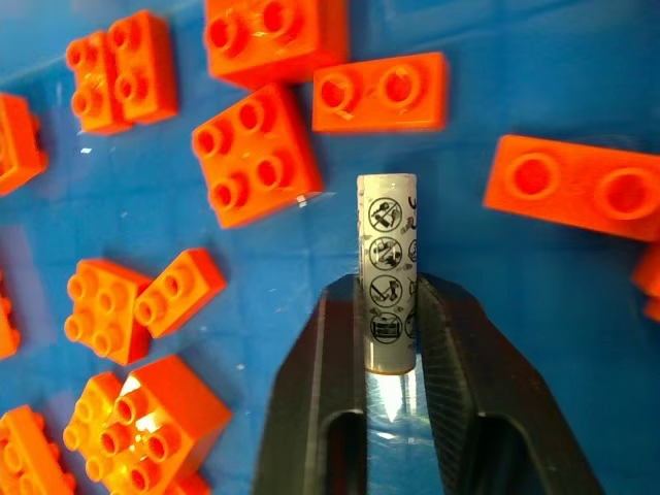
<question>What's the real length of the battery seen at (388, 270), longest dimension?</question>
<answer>approximately 4.7 cm</answer>
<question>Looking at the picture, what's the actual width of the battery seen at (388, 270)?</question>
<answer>approximately 1.3 cm</answer>
